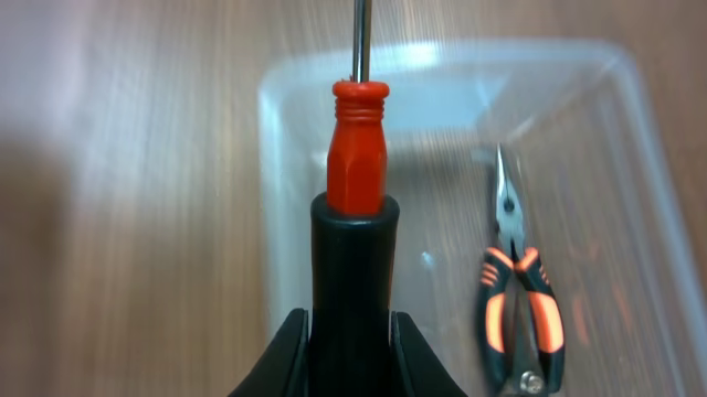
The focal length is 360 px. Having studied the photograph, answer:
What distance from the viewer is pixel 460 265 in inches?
10.16

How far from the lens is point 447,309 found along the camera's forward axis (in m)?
0.25

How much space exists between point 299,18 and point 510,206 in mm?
227

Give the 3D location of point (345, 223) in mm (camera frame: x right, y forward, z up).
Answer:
(-1, 73, -5)

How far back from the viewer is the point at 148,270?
250 millimetres

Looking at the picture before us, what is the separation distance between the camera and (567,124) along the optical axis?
28.5cm

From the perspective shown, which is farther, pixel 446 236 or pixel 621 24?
pixel 621 24

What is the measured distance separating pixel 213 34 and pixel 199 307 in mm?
214

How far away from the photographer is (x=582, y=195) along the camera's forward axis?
0.895ft

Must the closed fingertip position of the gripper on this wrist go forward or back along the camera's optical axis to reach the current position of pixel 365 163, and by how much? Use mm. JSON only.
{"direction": "back", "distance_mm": 22}

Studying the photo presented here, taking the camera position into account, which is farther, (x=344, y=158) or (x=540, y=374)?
(x=540, y=374)

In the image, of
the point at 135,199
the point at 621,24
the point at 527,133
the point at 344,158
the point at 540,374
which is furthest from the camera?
the point at 621,24

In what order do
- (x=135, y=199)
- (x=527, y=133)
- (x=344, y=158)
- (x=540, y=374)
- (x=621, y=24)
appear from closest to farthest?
(x=344, y=158) < (x=540, y=374) < (x=135, y=199) < (x=527, y=133) < (x=621, y=24)

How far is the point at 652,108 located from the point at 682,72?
0.151ft

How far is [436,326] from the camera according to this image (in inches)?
9.78

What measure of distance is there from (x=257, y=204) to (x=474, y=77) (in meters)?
0.20

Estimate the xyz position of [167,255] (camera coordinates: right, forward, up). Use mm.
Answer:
(-130, 253, -41)

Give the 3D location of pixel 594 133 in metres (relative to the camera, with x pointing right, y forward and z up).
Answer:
(0.196, 0.284, 0.051)

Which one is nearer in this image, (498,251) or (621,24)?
(498,251)

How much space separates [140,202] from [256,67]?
13.6cm

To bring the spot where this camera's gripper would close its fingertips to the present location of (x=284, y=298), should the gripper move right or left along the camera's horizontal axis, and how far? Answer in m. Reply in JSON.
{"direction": "left", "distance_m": 0.046}

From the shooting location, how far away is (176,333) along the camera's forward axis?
241 mm

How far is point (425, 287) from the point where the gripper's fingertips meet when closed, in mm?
170

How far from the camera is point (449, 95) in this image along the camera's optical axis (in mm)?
286

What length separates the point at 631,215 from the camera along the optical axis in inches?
10.65

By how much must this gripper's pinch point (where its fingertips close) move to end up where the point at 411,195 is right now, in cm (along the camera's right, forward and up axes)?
(4.6, 17.3, 3.6)

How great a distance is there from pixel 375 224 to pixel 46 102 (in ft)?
1.06
